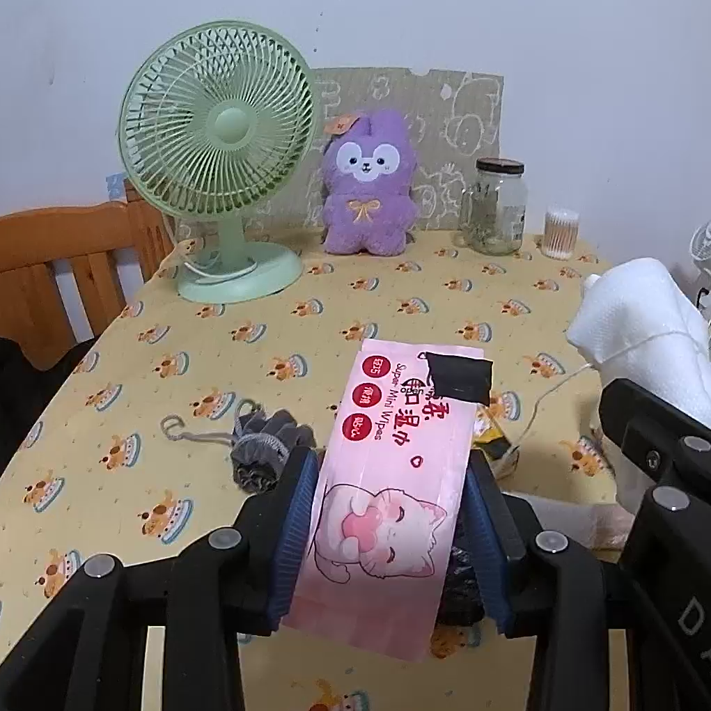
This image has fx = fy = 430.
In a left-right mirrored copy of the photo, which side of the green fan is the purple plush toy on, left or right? Left
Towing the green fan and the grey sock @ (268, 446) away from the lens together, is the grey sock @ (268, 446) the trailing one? Yes
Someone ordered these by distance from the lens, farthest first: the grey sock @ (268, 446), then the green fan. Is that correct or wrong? Wrong
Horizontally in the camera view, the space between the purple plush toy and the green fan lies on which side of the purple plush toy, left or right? Left
